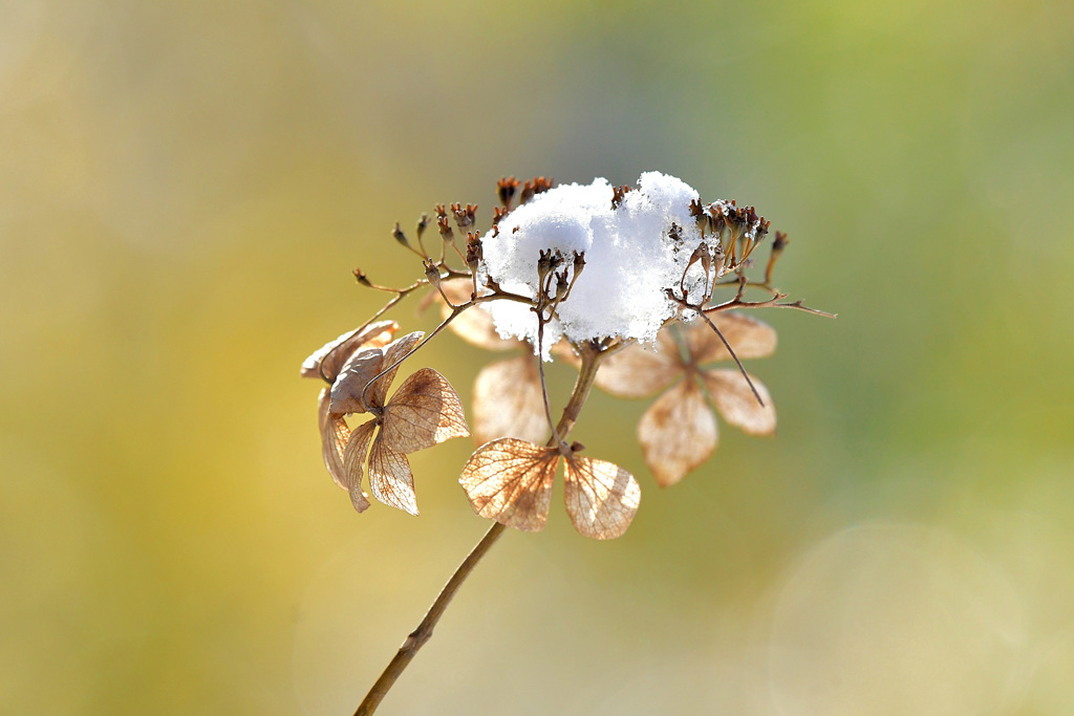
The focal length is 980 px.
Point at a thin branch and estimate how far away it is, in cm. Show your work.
Location: (733, 356)
Edges: (703, 312), (764, 406)
Span in pixels = sqrt((764 - 703)^2 + (406 - 312)^2) = 112 px
Physical span: about 1.3 cm
Depth = focal length * physical span / span in pixels = 980 * 1.3 / 112 = 11.4 cm
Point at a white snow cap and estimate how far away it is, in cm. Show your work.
Location: (607, 252)
Edges: (485, 305), (695, 225)
Span in pixels = sqrt((695 - 485)^2 + (305 - 225)^2) = 225 px
Physical span: about 3.1 cm
Depth = focal length * physical span / span in pixels = 980 * 3.1 / 225 = 13.5 cm
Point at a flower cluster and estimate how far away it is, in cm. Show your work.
Location: (573, 313)
Edges: (323, 438), (783, 250)
Span in pixels = sqrt((783 - 323)^2 + (438 - 250)^2) = 497 px
Physical span: about 6.8 cm
Depth = focal length * physical span / span in pixels = 980 * 6.8 / 497 = 13.4 cm
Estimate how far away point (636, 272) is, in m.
0.135
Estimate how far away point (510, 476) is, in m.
0.128
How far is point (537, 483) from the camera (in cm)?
12.8
